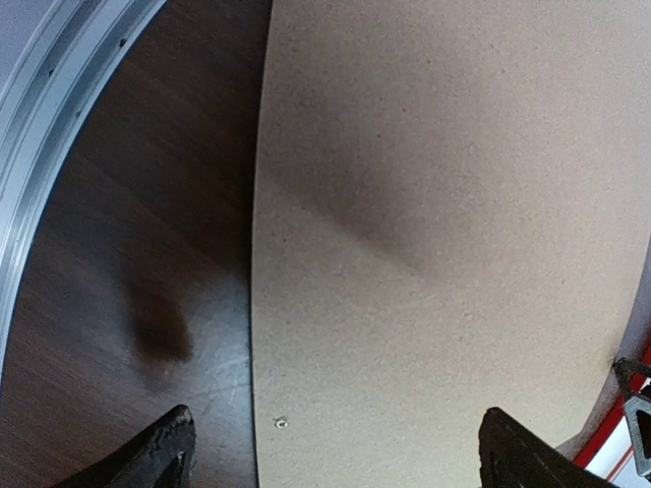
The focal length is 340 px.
Of the spot at pixel [506, 295] and the spot at pixel [209, 276], the more remote from the camera is the spot at pixel [506, 295].
The spot at pixel [205, 127] sits 9.3 centimetres from the camera.
The spot at pixel [270, 379] and the spot at pixel [205, 127] are 8.9 centimetres apart.
Relative to the camera, the spot at pixel [197, 178] sits at a depth of 9.6 centimetres.
Straight-line distance, the spot at pixel [314, 136] to the spot at pixel [506, 295]: 11.5 centimetres.
In this image, the depth of the spot at pixel [270, 379] is roughly 11.9 centimetres.
The spot at pixel [165, 394] lies at roughly 11.1 centimetres from the camera.
